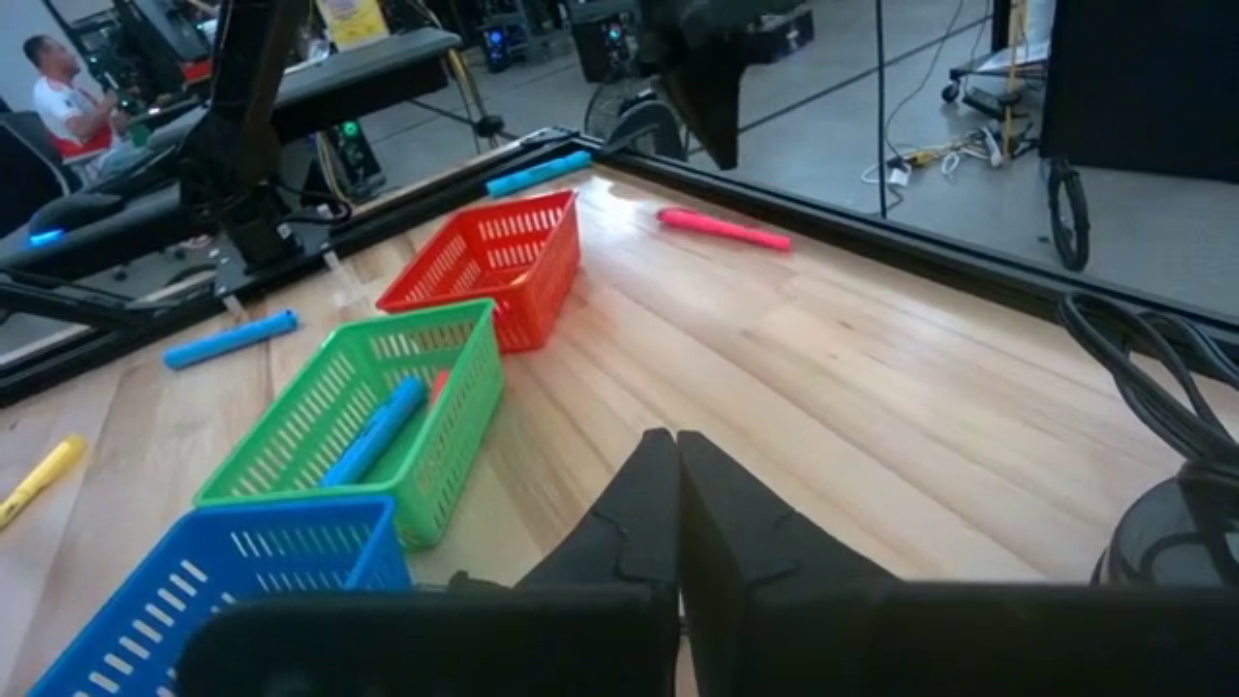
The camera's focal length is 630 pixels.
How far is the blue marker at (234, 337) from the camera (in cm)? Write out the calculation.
Actual size: about 12.4 cm
Edges: (165, 361), (297, 317)
Size in pixels = sqrt((297 - 165)^2 + (361 - 317)^2) = 139 px
Depth = focal length * actual size / size in pixels = 630 * 12.4 / 139 = 56.2 cm
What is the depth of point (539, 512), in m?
0.307
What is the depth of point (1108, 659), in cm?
3.6
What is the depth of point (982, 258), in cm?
36.2
